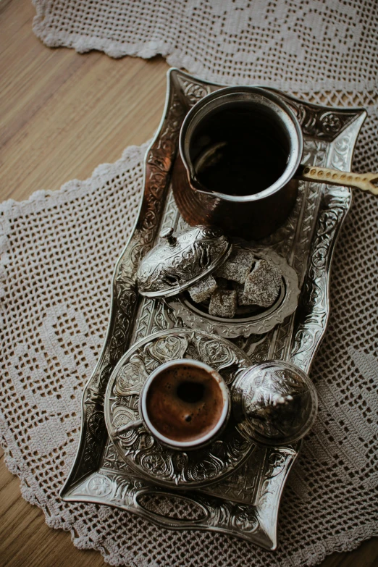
The depth of the sweets dish is 18.5 inches.
The distance from the camera to the ornate saucer comes out to 18.3 inches.
Relative to the camera, the sugar bowl lid at pixel column 182, row 260 sits at a depth of 18.0 inches.
From the coffee cup at pixel column 185, row 404 to the sweets dish at pixel column 234, row 298 it is 3.1 inches.
Looking through the camera, the coffee cup is about 17.7 inches away.
